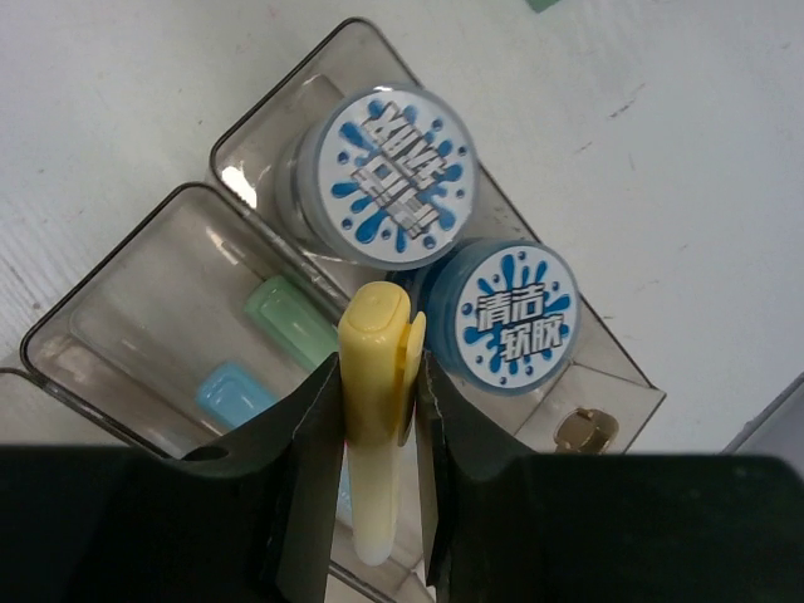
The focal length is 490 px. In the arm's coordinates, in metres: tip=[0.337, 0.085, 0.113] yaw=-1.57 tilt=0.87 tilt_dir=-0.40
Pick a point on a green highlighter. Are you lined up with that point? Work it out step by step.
Green highlighter: at (278, 307)
Where the gripper would land if lowered vertically: (315, 328)
Error right in the picture ≈ -0.016 m
Error up in the picture ≈ 0.010 m
Picture right, in the arm's axes = (cos(yaw), sin(yaw)) = (cos(-1.57), sin(-1.57)) = (0.001, -1.000)
Picture up, in the arm's axes = (-sin(yaw), cos(yaw)) = (1.000, 0.001)
Move = error right · picture right + error up · picture up = -0.016 · (0.001, -1.000) + 0.010 · (1.000, 0.001) = (0.010, 0.016) m
Target = tip + move = (0.337, 0.085) + (0.010, 0.016) = (0.347, 0.101) m
Distance to move = √(0.010² + 0.016²) = 0.019 m
Lined up (within 0.02 m)? 0.019 < 0.02, so yes
